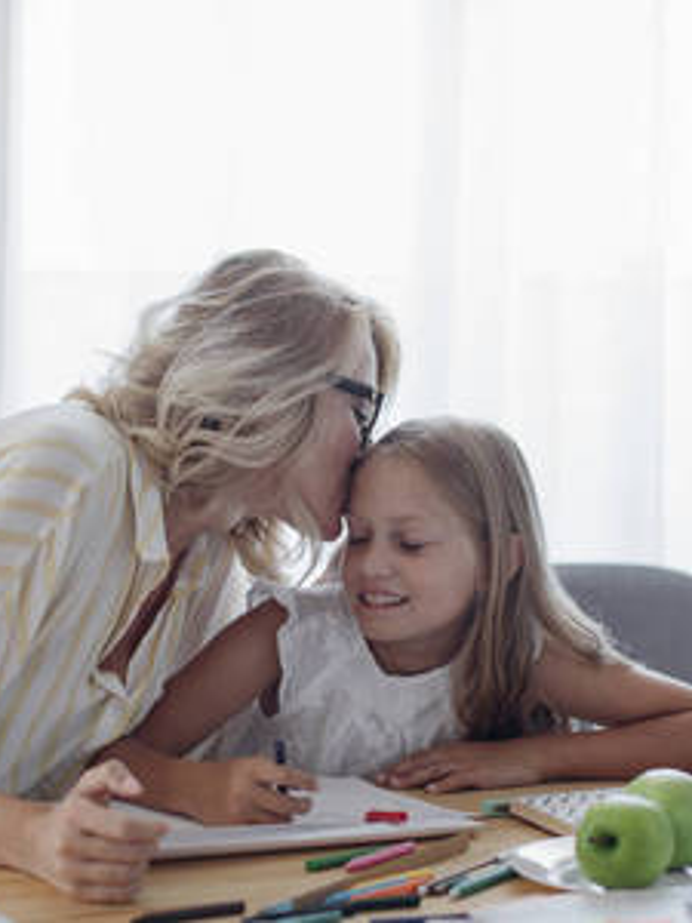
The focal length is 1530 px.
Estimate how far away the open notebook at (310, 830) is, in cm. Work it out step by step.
Edge pixels: (157, 841), (470, 814)
Real span across the view ≈ 24.4 cm
Apparent span = √((470 − 157)² + (841 − 814)²) = 314 px
Distance from the camera = focal length × real span ÷ apparent span = 1530 × 24.4 ÷ 314 = 118.9 cm
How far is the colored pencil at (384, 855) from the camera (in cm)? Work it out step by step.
Edge pixels: (344, 869), (416, 844)
Real span across the view ≈ 5.5 cm
Apparent span = √((416 − 344)² + (869 − 844)²) = 76 px
Distance from the camera = focal length × real span ÷ apparent span = 1530 × 5.5 ÷ 76 = 110.7 cm
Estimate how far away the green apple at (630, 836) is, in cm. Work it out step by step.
Edge pixels: (573, 842), (675, 842)
Real span across the view ≈ 6.8 cm
Apparent span = 675 − 573 = 102 px
Distance from the camera = focal length × real span ÷ apparent span = 1530 × 6.8 ÷ 102 = 102.0 cm
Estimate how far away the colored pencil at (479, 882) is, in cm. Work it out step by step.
Edge pixels: (449, 896), (513, 867)
Real span across the view ≈ 4.8 cm
Apparent span = √((513 − 449)² + (896 − 867)²) = 70 px
Distance from the camera = focal length × real span ÷ apparent span = 1530 × 4.8 ÷ 70 = 104.9 cm
